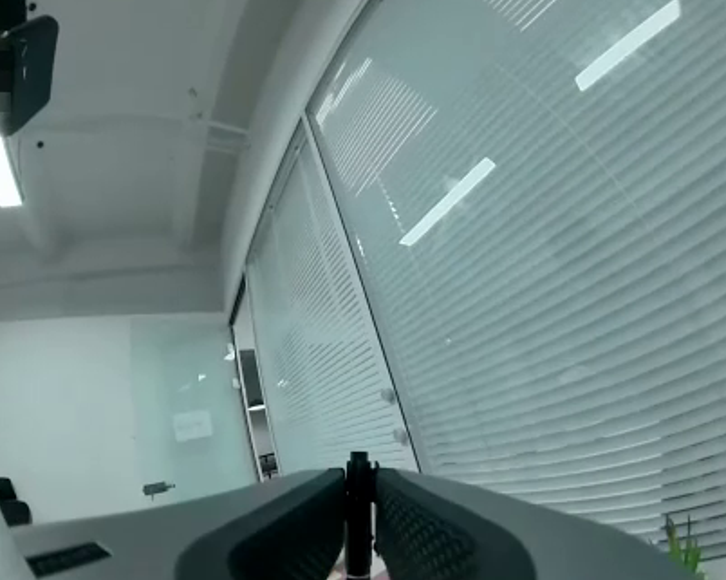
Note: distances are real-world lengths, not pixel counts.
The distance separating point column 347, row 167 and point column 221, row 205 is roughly 2.18 m.
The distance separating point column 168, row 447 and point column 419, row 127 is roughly 2.34 m.
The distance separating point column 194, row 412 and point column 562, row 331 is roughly 2.33 m.
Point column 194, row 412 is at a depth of 1.78 m.
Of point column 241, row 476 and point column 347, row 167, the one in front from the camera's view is point column 347, row 167.
